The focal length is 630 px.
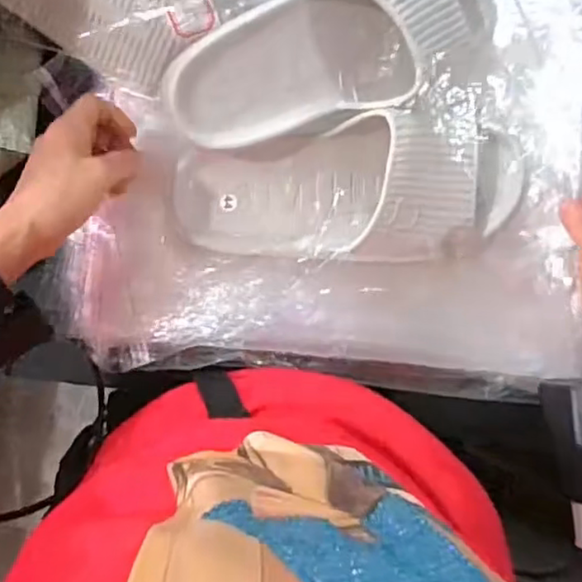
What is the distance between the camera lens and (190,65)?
39.6cm

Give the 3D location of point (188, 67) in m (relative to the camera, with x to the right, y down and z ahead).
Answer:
(-0.069, -0.150, 0.396)

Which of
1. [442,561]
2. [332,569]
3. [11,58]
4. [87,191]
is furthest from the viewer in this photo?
[11,58]

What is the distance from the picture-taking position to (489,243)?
50.5 cm

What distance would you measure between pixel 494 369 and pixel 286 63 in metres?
0.270

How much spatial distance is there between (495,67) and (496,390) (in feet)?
0.813

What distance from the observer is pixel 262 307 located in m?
0.469

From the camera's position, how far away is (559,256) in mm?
513

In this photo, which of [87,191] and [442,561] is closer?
[442,561]

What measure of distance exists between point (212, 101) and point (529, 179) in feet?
0.846

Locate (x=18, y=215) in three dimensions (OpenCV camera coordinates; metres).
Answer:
(-0.162, -0.046, 0.355)

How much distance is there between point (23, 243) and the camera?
35.6cm

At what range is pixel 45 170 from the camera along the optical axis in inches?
14.84

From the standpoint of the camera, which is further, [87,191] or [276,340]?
[276,340]

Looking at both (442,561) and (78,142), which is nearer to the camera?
(442,561)

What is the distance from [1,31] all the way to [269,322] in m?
0.311

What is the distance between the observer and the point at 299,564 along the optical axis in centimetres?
21.1

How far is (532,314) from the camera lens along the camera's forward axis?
1.662ft

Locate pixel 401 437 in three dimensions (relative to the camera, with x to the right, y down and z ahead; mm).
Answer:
(69, 90, 447)

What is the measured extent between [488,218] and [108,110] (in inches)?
11.81

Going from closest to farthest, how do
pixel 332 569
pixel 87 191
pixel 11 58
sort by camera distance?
pixel 332 569
pixel 87 191
pixel 11 58

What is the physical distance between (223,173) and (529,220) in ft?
0.792

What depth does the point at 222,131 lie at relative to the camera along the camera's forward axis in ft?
1.388
